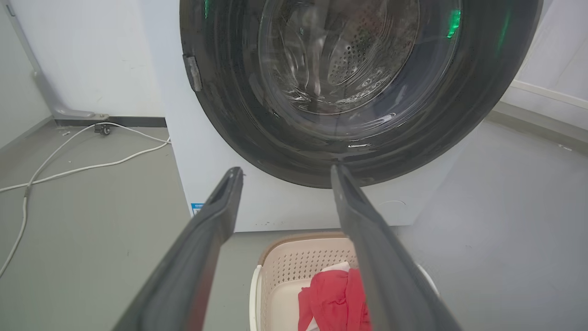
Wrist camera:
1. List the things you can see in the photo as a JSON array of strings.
["washing machine", "laundry basket", "red cloth", "white cloth", "white cable", "gray floor", "white wall", "gripper fingers"]
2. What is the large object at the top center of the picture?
It is a front-loading washing machine with a round door.
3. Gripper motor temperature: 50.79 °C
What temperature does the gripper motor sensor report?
The gripper motor temperature is 50.79 °C.
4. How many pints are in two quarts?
Four pints
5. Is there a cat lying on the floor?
No, there is no cat.
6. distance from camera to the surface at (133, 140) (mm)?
around 946 millimeters
